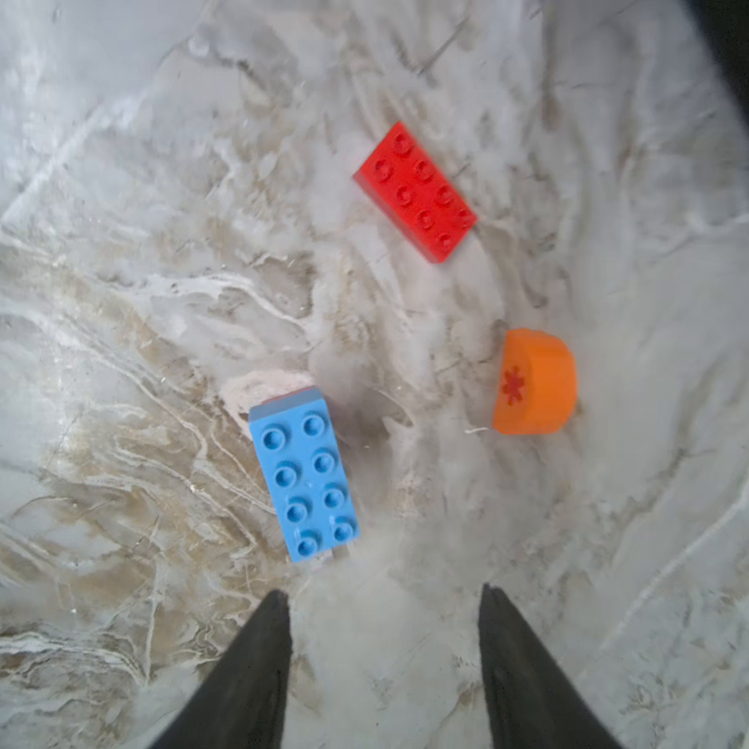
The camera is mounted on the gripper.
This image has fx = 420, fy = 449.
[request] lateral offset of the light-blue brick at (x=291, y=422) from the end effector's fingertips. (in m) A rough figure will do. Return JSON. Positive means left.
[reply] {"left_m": 0.04}
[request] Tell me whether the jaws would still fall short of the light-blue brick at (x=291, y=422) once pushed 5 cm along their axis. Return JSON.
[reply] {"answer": true}
